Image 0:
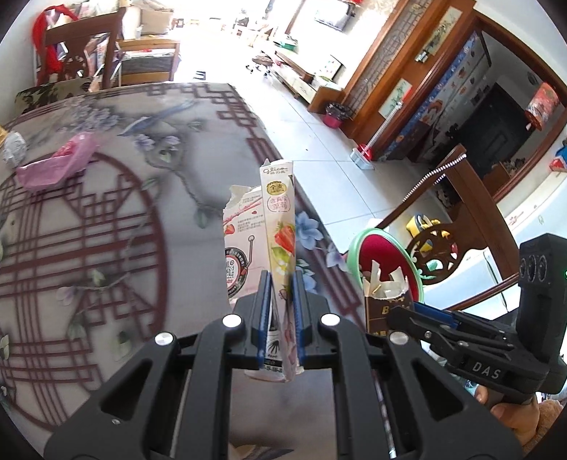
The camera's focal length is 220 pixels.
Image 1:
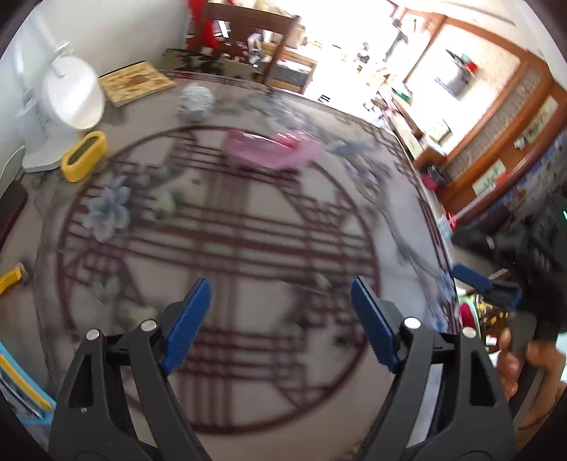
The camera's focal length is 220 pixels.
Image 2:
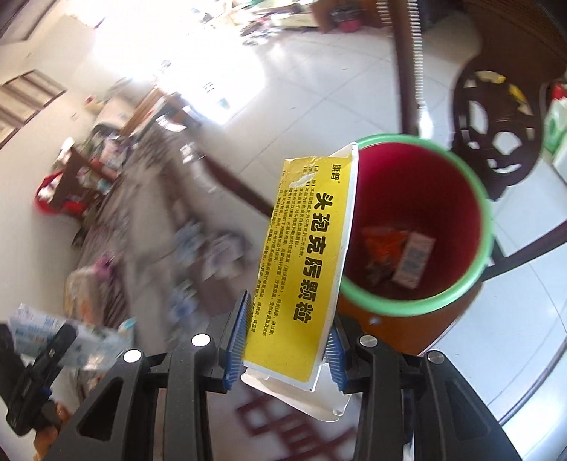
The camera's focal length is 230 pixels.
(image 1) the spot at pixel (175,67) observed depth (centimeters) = 52.4
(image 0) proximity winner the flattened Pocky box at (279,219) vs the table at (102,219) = flattened Pocky box
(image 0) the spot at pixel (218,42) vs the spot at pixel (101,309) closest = spot at pixel (101,309)
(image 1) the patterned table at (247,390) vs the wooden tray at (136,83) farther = wooden tray
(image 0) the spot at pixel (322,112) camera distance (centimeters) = 238.3
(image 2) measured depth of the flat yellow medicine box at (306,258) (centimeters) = 9.7
